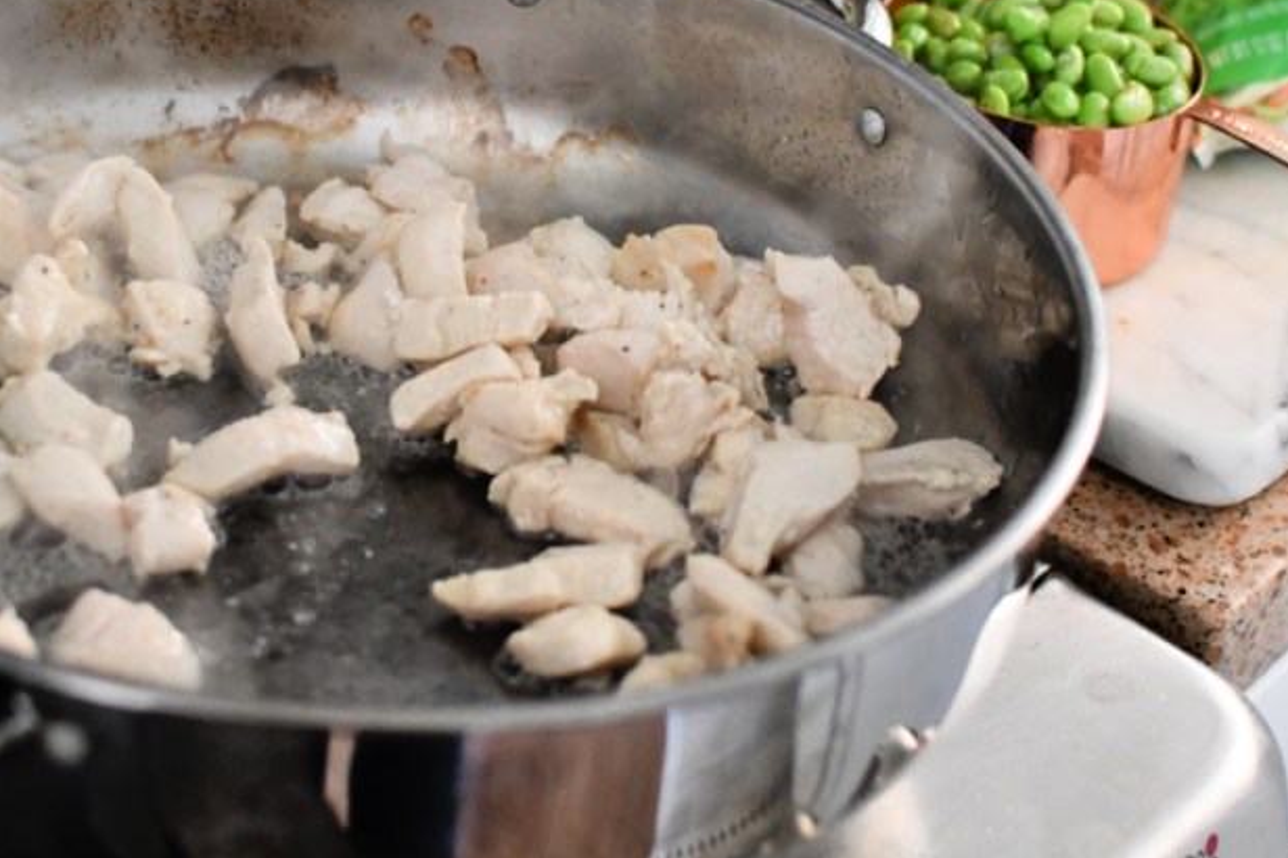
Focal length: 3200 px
[request] Find how much deeper the spot at pixel x=151, y=241 is than the stainless steel pan edge at x=697, y=700 in this image. Report lengths in centimetres.
[reply] 24.3 centimetres.
[request] Determine whether the chicken piece at x=546, y=584 is positioned at a distance of less than 100 centimetres from the camera.
[reply] Yes.
[request] Report the depth value at the copper measuring cup at x=1157, y=153. Report lengths in centimetres.
[reply] 87.5 centimetres.
[request] How long would a straight line from the copper measuring cup at x=1157, y=153 to the chicken piece at x=546, y=584 be? Report lengths in centimetres.
[reply] 25.0 centimetres.
[request] I want to know how far the spot at pixel x=739, y=637 is from the camera. Report lengths in centimetres.
[reply] 70.2 centimetres.
[request] The spot at pixel x=599, y=534 nearer to the lens than the spot at pixel x=632, y=40?
[reply] Yes.
